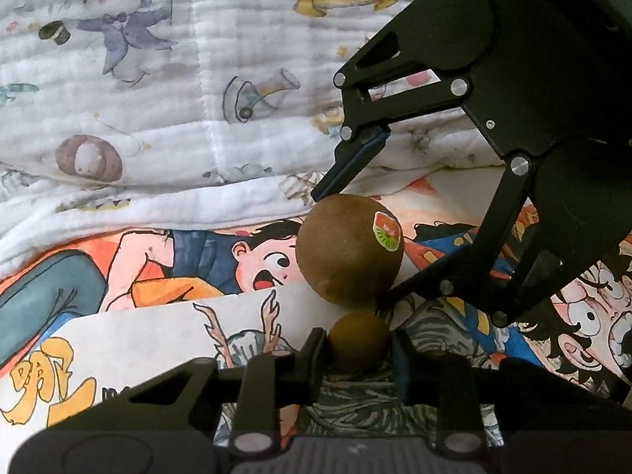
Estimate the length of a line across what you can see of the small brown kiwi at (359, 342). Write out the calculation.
True span ≈ 2.7 cm
Opposite edges: (354, 312), (365, 370)
Apparent span = √((365 - 354)² + (370 - 312)²) = 59 px
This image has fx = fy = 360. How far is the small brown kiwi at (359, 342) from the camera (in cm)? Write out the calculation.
Distance from the camera = focal length × true span / apparent span = 360 × 2.7 / 59 = 16.5 cm
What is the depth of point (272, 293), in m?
0.185
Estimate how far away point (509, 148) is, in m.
0.122
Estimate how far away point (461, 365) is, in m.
0.100
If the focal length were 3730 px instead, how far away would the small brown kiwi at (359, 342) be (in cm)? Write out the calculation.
Distance from the camera = focal length × true span / apparent span = 3730 × 2.7 / 59 = 170.7 cm
